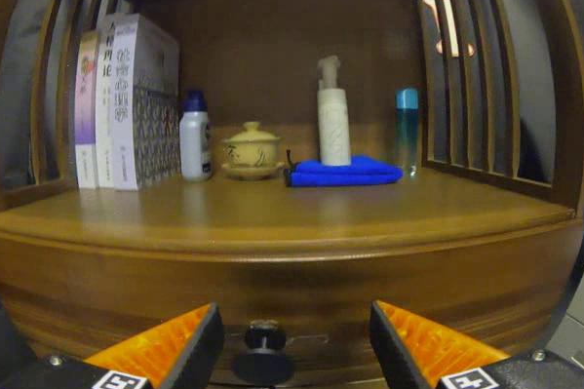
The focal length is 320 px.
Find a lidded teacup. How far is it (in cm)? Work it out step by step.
Position in the image: (251, 151)
Edges: (226, 151), (279, 151)
Size in pixels = 279 - 226 = 53 px
True size ≈ 7.0 cm
Distance from the camera = focal length * true size / size in pixels = 320 * 7.0 / 53 = 42.3 cm
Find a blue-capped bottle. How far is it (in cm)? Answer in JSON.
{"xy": [408, 130], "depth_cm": 44.7}
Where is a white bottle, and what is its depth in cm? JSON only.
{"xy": [194, 138], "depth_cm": 40.1}
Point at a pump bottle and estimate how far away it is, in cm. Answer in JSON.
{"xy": [332, 113], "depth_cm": 44.3}
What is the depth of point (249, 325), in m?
0.191
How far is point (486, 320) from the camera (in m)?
0.200
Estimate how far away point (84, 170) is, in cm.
35.4
